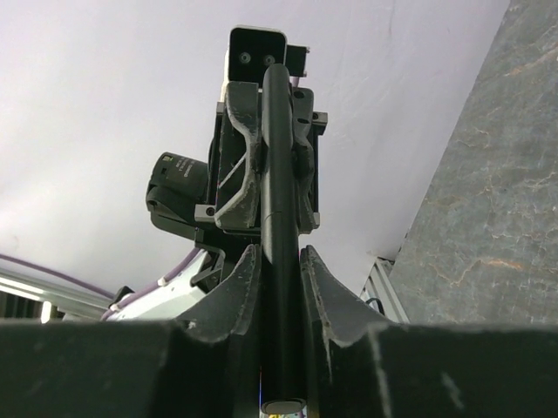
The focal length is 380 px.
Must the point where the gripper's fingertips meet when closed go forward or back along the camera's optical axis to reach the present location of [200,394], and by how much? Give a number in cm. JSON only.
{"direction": "back", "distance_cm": 10.2}

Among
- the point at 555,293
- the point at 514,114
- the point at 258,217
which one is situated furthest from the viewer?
the point at 514,114

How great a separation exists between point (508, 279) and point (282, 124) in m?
0.334

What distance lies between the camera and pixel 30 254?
0.791 meters

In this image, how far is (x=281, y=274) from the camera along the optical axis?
0.122 meters

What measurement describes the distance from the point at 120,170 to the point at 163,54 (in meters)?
0.230

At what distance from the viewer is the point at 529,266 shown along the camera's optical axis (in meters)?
0.353

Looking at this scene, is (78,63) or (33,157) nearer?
(78,63)

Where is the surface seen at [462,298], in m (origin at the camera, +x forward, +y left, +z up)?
(0.442, -0.219, -0.106)

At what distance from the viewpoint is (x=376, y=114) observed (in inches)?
26.43

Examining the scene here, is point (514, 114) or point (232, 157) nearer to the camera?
point (232, 157)

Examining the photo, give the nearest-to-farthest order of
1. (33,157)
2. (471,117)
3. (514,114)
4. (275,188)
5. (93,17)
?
(275,188) → (514,114) → (471,117) → (93,17) → (33,157)

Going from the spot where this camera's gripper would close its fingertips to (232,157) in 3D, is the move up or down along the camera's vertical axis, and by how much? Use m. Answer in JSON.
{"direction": "up", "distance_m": 0.050}

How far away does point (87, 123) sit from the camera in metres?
0.703

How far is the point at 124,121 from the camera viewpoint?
0.699 meters

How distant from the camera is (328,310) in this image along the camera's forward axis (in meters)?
0.083

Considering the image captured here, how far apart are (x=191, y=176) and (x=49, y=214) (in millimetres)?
592

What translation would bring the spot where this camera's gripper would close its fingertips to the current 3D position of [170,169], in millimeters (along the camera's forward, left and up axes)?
(168, 93, 50)

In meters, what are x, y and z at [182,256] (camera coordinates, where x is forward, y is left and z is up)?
(0.776, 0.197, -0.097)

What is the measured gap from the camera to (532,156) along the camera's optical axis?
0.397 m

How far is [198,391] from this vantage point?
46 millimetres

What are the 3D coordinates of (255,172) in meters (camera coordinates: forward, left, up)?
(0.160, 0.010, 0.015)

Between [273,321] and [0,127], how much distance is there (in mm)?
817

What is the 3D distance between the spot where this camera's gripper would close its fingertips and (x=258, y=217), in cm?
6.9

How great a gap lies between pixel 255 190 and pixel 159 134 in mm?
582

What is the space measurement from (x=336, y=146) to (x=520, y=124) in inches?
12.41
